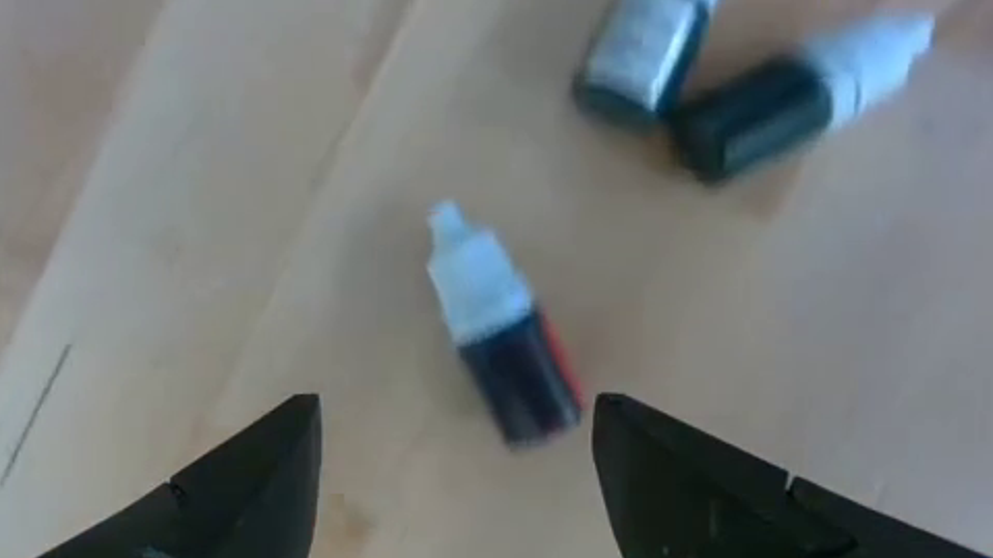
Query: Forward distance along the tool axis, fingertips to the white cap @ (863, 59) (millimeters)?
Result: 36 millimeters more.
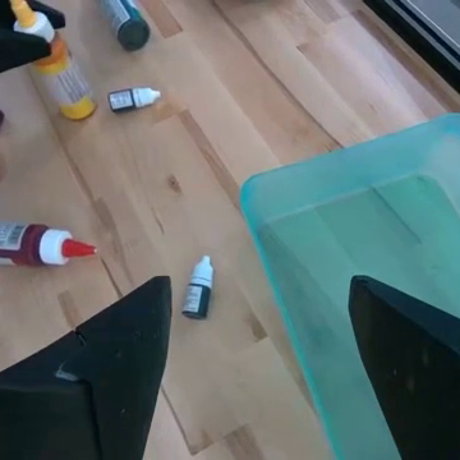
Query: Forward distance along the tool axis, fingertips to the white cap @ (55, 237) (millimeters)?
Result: 208 millimeters more.
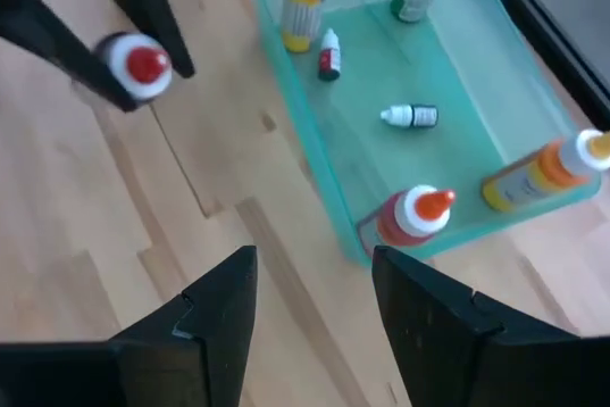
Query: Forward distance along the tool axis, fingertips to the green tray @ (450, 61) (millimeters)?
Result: 281 millimeters more.
